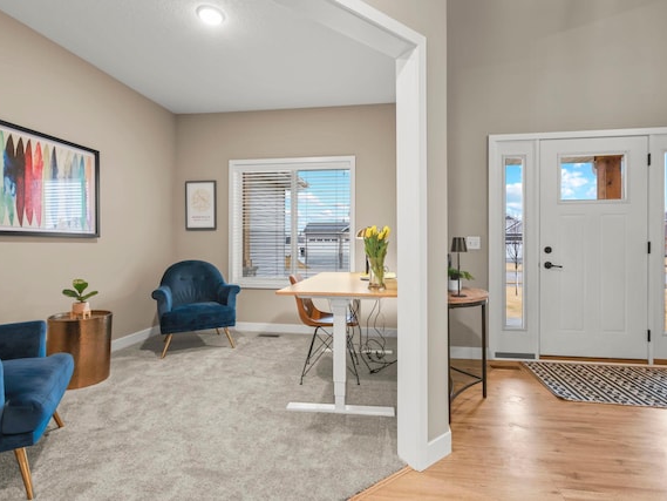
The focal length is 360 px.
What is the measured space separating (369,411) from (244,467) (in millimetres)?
899

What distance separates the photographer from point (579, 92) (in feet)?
11.4

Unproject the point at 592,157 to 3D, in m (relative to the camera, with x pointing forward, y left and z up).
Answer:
(3.49, -2.52, 0.90)

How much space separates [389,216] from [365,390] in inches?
86.5

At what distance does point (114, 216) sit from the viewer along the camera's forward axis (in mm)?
3845

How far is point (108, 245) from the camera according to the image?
3760 millimetres

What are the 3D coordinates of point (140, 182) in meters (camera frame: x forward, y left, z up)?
(4.22, 2.21, 0.78)

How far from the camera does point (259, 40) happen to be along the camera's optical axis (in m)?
3.05

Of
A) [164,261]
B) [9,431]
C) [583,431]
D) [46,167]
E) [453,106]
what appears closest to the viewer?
[9,431]

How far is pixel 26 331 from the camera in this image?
7.34 feet

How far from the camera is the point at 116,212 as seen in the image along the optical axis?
3.88 meters

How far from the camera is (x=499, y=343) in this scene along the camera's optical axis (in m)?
3.59

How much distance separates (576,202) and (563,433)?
7.40 feet

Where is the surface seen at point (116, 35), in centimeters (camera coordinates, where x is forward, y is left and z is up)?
(300, 176, 174)

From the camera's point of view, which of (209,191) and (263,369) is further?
(209,191)

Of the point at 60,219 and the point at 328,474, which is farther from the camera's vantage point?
the point at 60,219

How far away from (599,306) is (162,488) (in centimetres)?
383

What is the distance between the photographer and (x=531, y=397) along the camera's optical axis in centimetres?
269

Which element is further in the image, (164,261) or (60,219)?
(164,261)

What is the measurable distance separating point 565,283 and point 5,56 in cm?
507

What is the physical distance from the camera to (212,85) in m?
3.90

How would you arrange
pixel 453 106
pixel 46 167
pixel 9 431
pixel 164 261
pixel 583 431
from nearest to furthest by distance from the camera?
pixel 9 431 → pixel 583 431 → pixel 46 167 → pixel 453 106 → pixel 164 261

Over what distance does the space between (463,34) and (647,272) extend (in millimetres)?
2903
